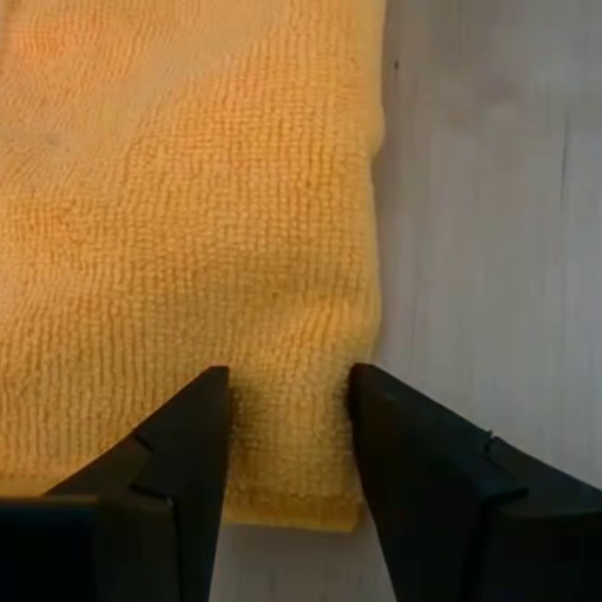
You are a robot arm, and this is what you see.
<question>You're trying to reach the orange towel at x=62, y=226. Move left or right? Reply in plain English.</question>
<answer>Relative to the gripper, the orange towel at x=62, y=226 is on the left.</answer>
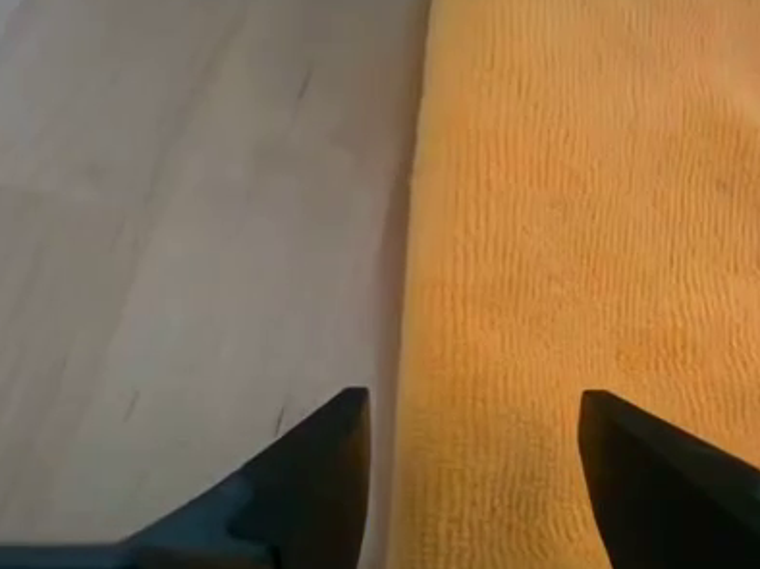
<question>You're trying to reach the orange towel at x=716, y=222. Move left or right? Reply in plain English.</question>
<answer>Relative to the gripper, the orange towel at x=716, y=222 is on the right.</answer>
